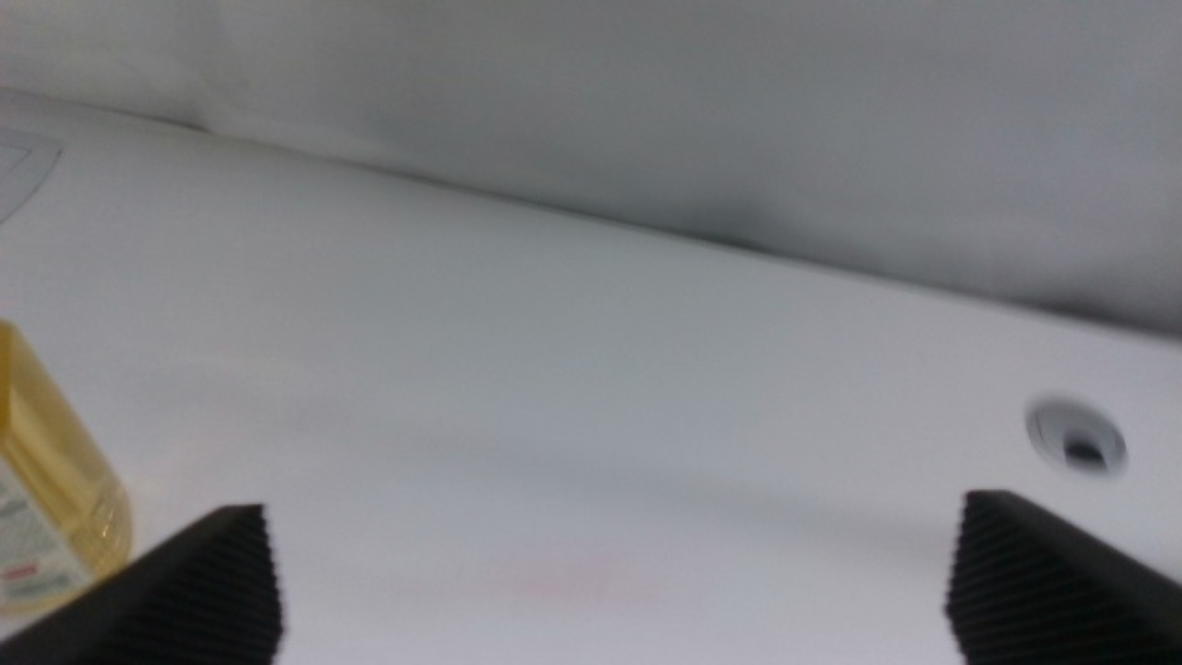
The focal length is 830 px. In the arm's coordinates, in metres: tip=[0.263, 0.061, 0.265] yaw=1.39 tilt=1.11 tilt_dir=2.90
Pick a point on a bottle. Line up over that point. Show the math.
Bottle: at (45, 499)
Going straight down, the gripper lands: below the image
Gap right in the image: about -0.186 m
Gap up in the image: about 0.107 m
Image right, in the arm's axes = (cos(yaw), sin(yaw)) = (cos(1.39), sin(1.39)) = (0.180, 0.984)
Image up, in the arm's axes = (-sin(yaw), cos(yaw)) = (-0.984, 0.180)
Move = gap right * image right + gap up * image up = -0.186 * (0.180, 0.984) + 0.107 * (-0.984, 0.180) = (-0.139, -0.164) m
New position = tip + move = (0.263, 0.061) + (-0.139, -0.164) = (0.124, -0.103) m
Distance to move = sqrt((-0.139)^2 + (-0.164)^2) = 0.215 m
Lined up before moving (within 0.02 m)? 0.215 >= 0.02, so no
